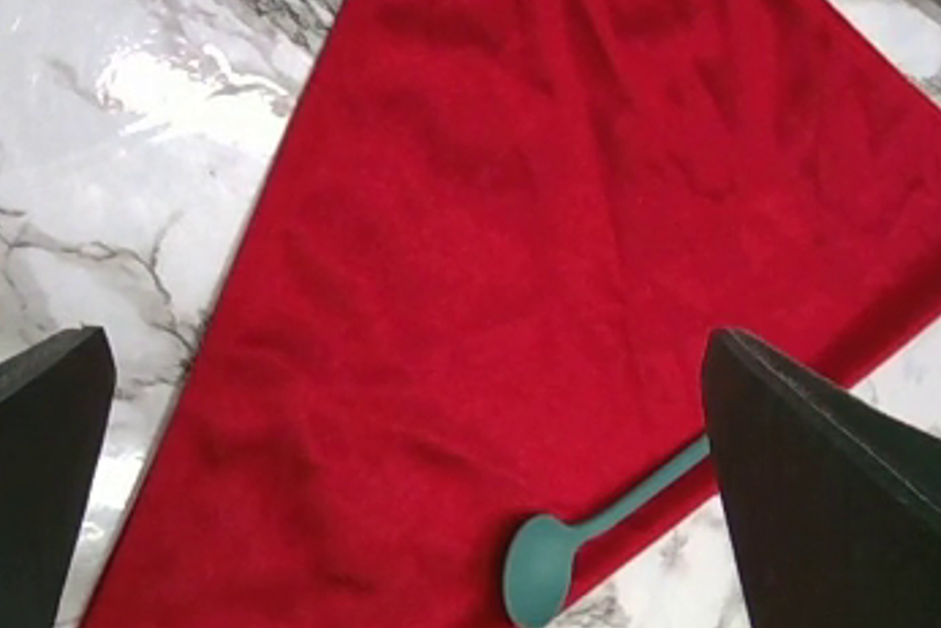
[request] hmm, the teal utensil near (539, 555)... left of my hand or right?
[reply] The teal utensil near (539, 555) lies to the gripper's right.
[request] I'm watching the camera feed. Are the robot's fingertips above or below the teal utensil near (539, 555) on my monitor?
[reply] The robot's fingertips appear above the teal utensil near (539, 555) in the photo.
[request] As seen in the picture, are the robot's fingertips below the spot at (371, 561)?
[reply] No.
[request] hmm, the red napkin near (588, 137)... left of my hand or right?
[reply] The red napkin near (588, 137) lies to the gripper's right.
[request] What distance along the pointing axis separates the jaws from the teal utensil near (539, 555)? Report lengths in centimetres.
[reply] Depth-wise, along the approach, the teal utensil near (539, 555) lies in front of the fingers by 7.9 centimeters.
